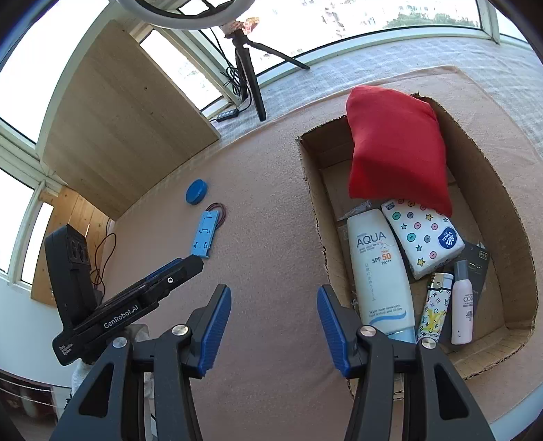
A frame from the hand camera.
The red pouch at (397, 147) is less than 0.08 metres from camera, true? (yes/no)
No.
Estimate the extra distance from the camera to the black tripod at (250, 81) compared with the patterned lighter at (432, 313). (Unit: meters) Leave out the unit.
0.214
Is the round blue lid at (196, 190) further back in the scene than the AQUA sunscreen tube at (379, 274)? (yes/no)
Yes.
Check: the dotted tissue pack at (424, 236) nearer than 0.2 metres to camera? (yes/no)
Yes.
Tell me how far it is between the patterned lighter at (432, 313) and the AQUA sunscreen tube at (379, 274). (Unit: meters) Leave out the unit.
0.062
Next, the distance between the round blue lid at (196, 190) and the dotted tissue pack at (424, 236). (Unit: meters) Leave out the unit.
0.358
